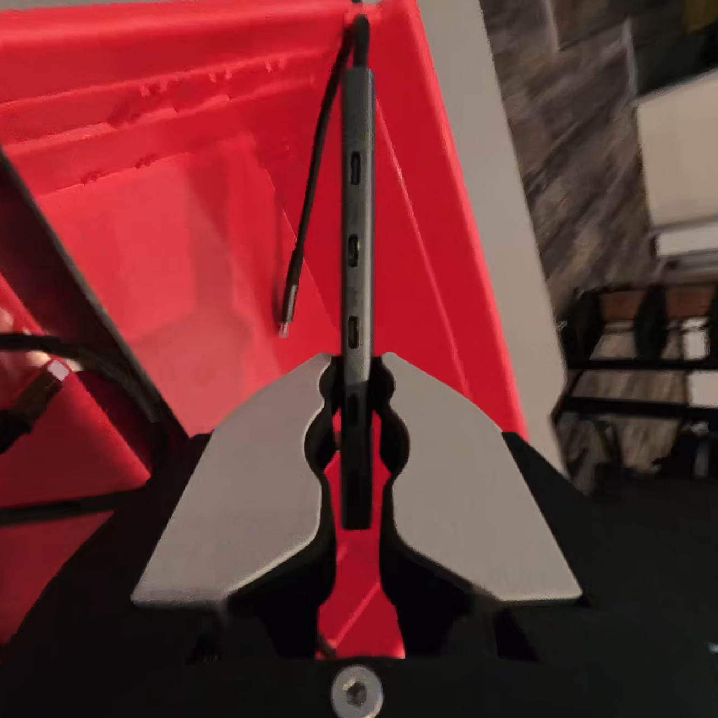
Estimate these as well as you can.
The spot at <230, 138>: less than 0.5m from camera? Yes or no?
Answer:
yes
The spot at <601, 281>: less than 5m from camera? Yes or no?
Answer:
yes
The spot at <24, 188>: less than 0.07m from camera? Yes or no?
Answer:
no
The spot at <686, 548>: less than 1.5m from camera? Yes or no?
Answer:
yes
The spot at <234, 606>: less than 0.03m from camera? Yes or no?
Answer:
no
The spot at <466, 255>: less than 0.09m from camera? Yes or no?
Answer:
no
